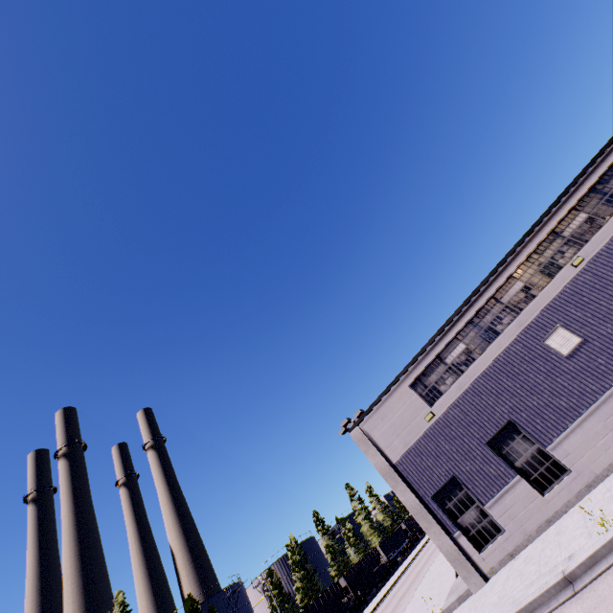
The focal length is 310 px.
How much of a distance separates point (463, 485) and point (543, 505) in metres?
2.80

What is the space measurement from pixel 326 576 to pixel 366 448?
6394 cm

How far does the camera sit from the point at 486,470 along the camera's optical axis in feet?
43.2

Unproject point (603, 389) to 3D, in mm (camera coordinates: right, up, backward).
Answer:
(11454, -3191, -11805)

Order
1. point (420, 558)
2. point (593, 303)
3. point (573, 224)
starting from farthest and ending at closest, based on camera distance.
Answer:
point (420, 558) → point (573, 224) → point (593, 303)

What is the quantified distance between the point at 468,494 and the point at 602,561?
6.05 meters

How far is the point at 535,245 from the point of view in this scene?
14.4 m

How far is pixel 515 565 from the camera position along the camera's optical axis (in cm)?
1120

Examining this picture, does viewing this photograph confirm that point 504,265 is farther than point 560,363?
Yes

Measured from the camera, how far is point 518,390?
13.3 metres

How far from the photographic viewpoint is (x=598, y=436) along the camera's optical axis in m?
11.6

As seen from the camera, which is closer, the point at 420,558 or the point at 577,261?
the point at 577,261

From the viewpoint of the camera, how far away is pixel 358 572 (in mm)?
45312

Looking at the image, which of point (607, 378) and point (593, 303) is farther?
point (593, 303)

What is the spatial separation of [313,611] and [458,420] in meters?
38.1

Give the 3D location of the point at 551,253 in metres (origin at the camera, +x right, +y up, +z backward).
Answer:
(11.24, 2.44, -14.08)

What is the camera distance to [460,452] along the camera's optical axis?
13852mm

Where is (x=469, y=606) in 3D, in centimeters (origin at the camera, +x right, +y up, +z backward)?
(612, -1125, -1148)

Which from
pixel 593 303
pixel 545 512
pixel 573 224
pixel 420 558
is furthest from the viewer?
pixel 420 558

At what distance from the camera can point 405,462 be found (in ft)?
49.2

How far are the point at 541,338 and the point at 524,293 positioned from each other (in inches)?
86.7

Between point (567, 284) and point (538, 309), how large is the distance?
4.94ft

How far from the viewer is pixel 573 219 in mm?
13953
